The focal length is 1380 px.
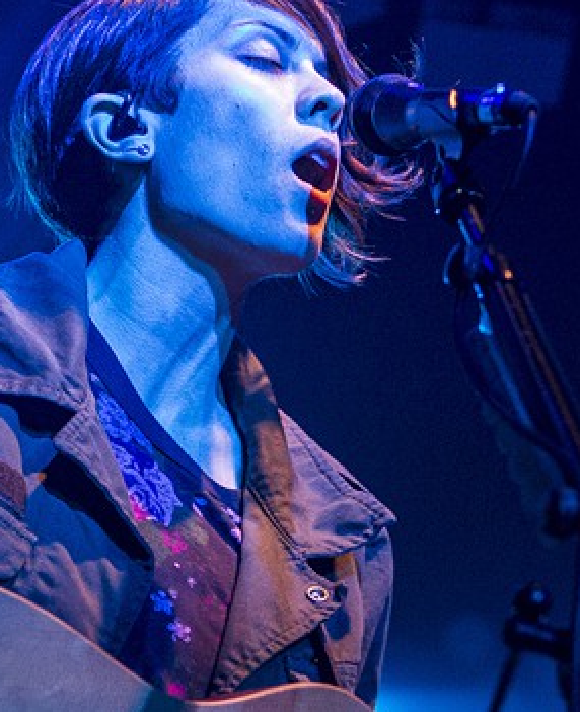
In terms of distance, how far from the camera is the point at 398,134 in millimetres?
2209

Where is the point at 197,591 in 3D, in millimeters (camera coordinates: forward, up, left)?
(2414, -414, 163)

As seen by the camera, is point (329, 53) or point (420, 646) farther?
point (420, 646)

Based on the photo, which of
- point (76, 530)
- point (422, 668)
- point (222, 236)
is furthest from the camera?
point (422, 668)

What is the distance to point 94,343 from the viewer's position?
2.71 m

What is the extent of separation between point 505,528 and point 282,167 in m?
5.03

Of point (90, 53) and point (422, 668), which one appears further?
point (422, 668)

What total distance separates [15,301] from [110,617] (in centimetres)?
64

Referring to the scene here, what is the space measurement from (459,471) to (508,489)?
0.93 ft

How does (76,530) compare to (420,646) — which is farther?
(420,646)

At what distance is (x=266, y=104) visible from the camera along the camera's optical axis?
2.81 m

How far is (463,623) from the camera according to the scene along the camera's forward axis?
7.80 meters

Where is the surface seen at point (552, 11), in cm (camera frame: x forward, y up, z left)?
(608, 146, -112)

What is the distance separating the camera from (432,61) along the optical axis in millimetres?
6044

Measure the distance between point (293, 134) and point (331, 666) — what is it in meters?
1.04

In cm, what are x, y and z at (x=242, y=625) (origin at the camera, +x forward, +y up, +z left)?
(240, -47, 8)

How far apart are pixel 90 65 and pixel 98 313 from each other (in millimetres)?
651

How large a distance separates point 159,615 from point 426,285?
421cm

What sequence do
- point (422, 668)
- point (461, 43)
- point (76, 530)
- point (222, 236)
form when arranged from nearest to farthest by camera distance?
point (76, 530) < point (222, 236) < point (461, 43) < point (422, 668)

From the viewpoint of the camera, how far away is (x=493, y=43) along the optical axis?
19.9 ft

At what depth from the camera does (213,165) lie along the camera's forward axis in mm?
2768

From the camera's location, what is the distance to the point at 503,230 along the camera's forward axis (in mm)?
6547

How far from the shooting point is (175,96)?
9.60 feet
